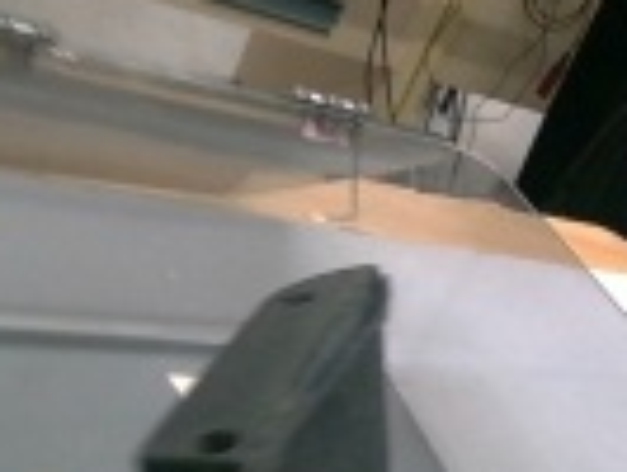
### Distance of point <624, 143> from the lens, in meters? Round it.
I'd say 1.47 m.

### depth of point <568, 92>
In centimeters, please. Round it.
Estimated at 151 cm.

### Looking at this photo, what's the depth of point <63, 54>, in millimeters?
310 mm.

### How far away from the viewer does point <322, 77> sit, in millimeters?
Roughly 1670 mm.

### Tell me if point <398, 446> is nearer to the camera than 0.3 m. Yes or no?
No

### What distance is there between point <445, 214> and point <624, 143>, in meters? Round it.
Looks like 1.17 m.

